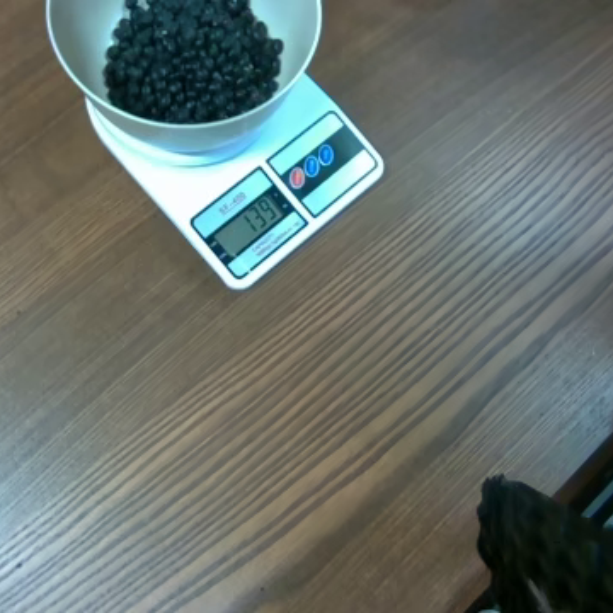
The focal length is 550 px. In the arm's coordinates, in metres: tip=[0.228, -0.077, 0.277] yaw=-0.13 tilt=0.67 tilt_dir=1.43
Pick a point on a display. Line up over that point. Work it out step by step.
Display: pixel (261, 213)
Spot straight below the gripper: (227, 448)
Offset right in the picture ≈ 0.022 m
Offset up in the picture ≈ 0.163 m
Picture right, in the arm's axes = (cos(yaw), sin(yaw)) = (cos(-0.13), sin(-0.13)) = (0.992, -0.130)
Picture up, in the arm's axes = (-sin(yaw), cos(yaw)) = (0.130, 0.992)
Move = offset right × picture right + offset up × picture up = 0.022 × (0.992, -0.130) + 0.163 × (0.130, 0.992) = (0.043, 0.159) m
Goal = tip + move = (0.228, -0.077) + (0.043, 0.159) = (0.271, 0.082) m
Length of the move = √(0.043² + 0.159²) = 0.165 m
Lined up before the move (within 0.02 m)? 0.165 ≥ 0.02, so no
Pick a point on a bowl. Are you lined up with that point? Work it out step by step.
Bowl: pixel (201, 137)
Spot straight below the gripper: (227, 448)
Offset right in the picture ≈ -0.018 m
Offset up in the picture ≈ 0.185 m
Picture right, in the arm's axes = (cos(yaw), sin(yaw)) = (cos(-0.13), sin(-0.13)) = (0.992, -0.130)
Picture up, in the arm's axes = (-sin(yaw), cos(yaw)) = (0.130, 0.992)
Move = offset right × picture right + offset up × picture up = -0.018 × (0.992, -0.130) + 0.185 × (0.130, 0.992) = (0.006, 0.186) m
Goal = tip + move = (0.228, -0.077) + (0.006, 0.186) = (0.234, 0.109) m
Length of the move = √(0.006² + 0.186²) = 0.186 m
Lined up (within 0.02 m)? 0.186 ≥ 0.02, so no
